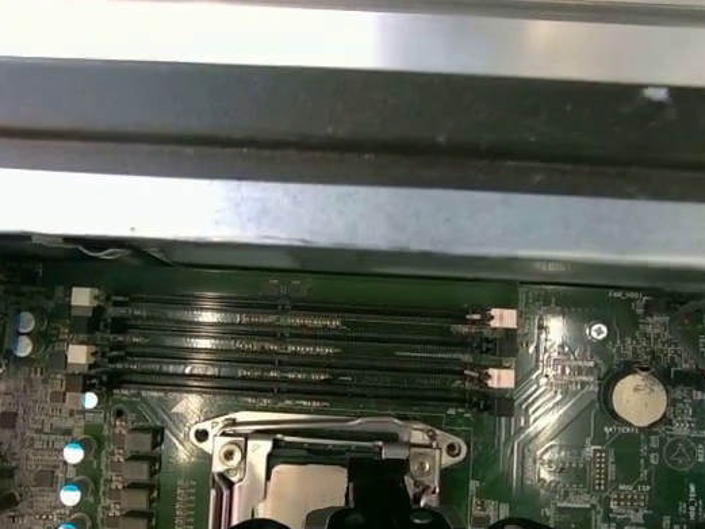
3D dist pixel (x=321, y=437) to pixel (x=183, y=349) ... 2.4 in
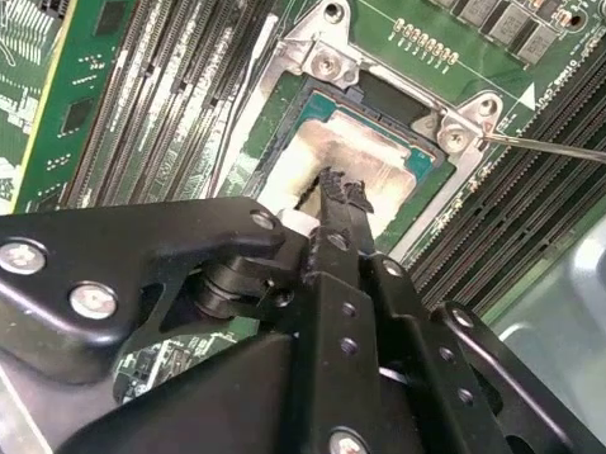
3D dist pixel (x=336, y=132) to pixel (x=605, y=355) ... 4.3 in
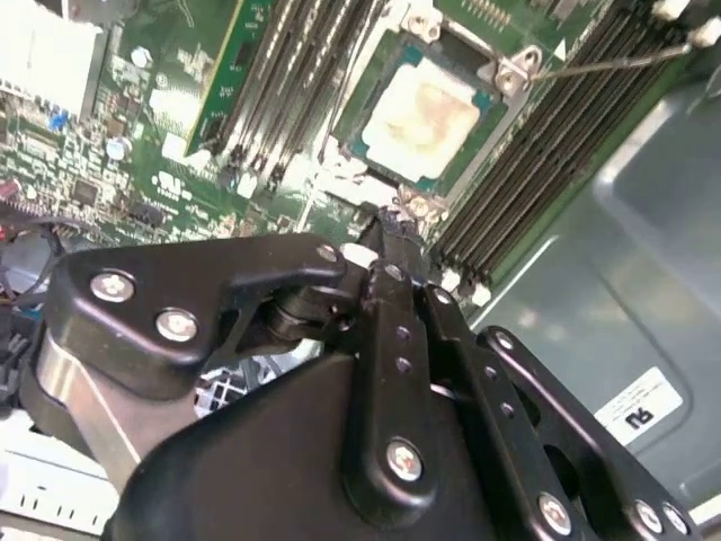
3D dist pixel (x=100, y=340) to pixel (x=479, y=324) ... 8.9 in
